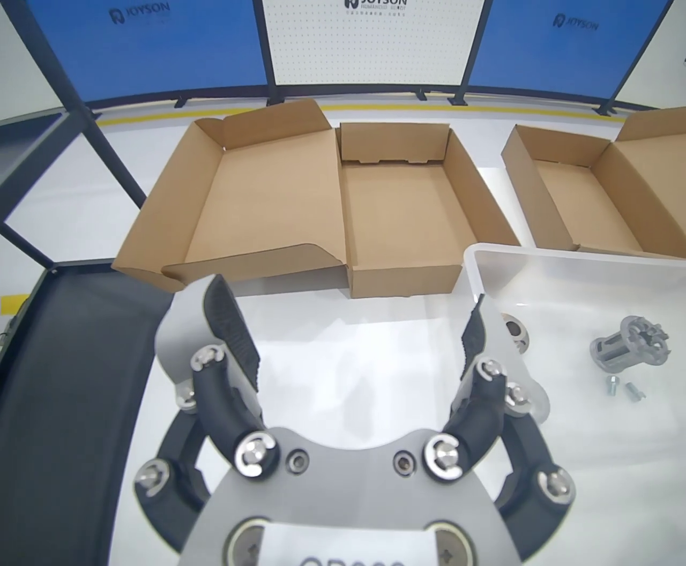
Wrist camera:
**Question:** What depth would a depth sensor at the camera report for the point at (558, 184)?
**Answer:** Approx. 47.3cm

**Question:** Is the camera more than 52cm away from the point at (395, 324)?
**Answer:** No

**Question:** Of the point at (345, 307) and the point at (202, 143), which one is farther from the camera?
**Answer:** The point at (202, 143)

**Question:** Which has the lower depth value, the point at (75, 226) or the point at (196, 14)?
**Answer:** The point at (75, 226)

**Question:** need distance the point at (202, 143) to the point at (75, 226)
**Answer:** Approx. 116.3cm

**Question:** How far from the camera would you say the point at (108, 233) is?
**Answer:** Approx. 103.9cm

